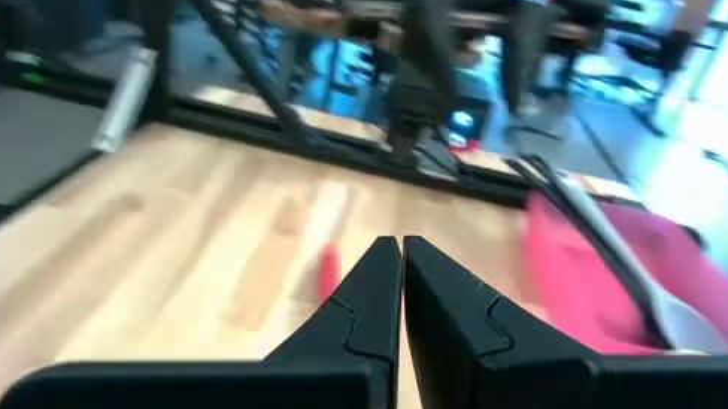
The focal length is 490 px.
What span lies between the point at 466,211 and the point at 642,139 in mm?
3832

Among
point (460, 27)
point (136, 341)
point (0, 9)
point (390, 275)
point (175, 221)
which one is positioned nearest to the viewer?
point (390, 275)

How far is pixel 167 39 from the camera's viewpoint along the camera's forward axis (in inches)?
25.20

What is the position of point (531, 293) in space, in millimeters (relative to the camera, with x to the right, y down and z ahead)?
(182, 96, 531)

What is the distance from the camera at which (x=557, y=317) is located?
481 mm

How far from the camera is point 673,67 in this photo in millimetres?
3941

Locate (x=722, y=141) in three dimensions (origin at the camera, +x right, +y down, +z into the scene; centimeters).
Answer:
(300.7, -53.2, 401.1)

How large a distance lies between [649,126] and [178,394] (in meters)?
4.873

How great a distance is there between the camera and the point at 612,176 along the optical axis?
306.9cm

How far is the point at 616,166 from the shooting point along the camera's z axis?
3248 millimetres

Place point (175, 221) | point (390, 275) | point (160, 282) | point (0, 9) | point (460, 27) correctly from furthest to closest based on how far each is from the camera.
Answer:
point (0, 9) > point (175, 221) > point (160, 282) > point (460, 27) > point (390, 275)

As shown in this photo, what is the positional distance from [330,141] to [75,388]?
68.8 cm

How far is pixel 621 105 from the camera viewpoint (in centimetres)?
420.9

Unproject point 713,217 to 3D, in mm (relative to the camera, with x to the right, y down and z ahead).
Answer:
(2055, 73, 2836)

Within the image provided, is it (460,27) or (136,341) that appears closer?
(460,27)

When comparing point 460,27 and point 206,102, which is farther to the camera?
point 206,102

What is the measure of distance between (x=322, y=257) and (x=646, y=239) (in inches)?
16.27

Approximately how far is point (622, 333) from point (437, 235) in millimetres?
220

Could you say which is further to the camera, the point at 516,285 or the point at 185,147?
the point at 185,147

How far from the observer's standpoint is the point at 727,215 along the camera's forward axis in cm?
289.4

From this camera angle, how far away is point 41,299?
0.395m

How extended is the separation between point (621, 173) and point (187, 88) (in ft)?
10.045

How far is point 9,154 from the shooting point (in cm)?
202.0
